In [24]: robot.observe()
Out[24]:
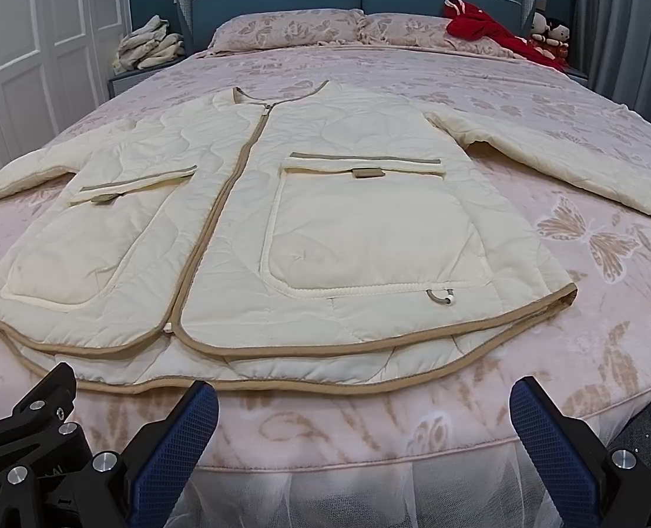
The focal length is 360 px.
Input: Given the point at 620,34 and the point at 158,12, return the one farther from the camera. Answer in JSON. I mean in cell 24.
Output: {"answer": "point at 158,12"}
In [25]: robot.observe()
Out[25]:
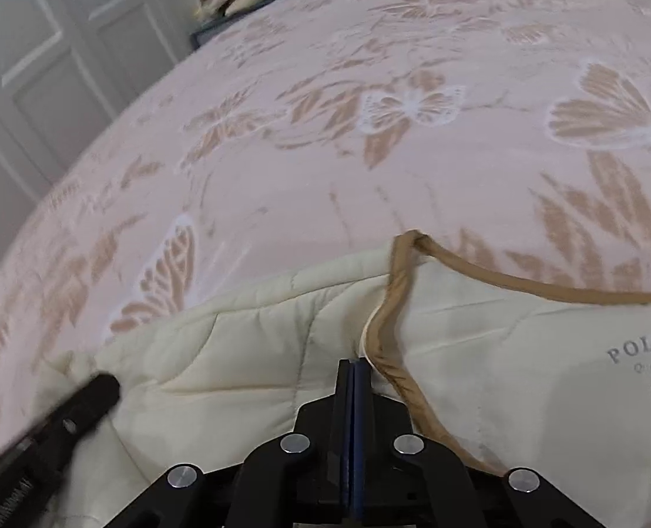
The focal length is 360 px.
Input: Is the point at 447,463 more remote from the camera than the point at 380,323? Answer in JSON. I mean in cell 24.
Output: {"answer": false}
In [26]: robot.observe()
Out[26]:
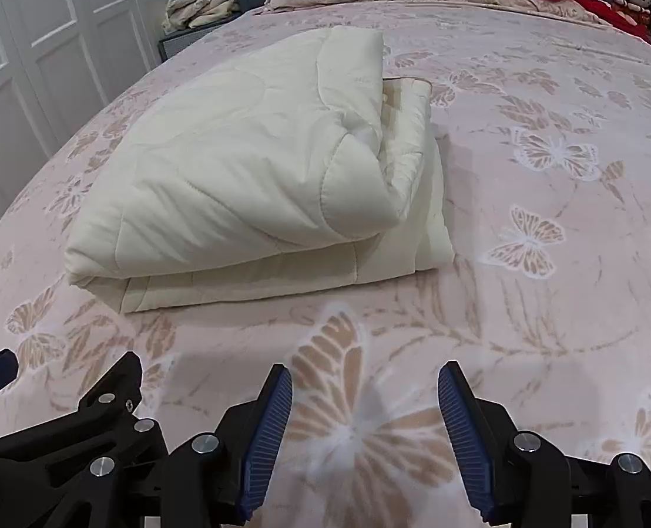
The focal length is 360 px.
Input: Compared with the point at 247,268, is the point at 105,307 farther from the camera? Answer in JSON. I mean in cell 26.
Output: {"answer": true}
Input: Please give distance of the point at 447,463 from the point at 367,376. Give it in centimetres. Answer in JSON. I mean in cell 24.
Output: {"answer_cm": 6.2}
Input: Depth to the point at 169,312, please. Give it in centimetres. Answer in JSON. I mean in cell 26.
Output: {"answer_cm": 24.0}
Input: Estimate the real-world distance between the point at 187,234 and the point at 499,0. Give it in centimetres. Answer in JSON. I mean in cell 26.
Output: {"answer_cm": 141.0}
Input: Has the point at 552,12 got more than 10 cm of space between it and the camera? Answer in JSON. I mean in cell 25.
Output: {"answer": true}
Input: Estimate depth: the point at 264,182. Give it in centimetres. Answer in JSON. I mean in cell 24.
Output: {"answer_cm": 33.8}
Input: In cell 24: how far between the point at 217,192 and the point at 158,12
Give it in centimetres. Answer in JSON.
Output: {"answer_cm": 206.3}
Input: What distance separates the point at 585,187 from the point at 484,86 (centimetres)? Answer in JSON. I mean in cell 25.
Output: {"answer_cm": 9.6}
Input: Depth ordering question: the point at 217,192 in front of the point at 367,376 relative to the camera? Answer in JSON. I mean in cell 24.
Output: {"answer": false}
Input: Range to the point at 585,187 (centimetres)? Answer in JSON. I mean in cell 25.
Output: {"answer_cm": 10.8}
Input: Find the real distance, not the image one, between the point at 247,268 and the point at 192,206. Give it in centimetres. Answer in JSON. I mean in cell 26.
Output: {"answer_cm": 6.3}
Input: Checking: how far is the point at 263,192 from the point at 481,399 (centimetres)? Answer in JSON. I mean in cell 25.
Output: {"answer_cm": 13.4}
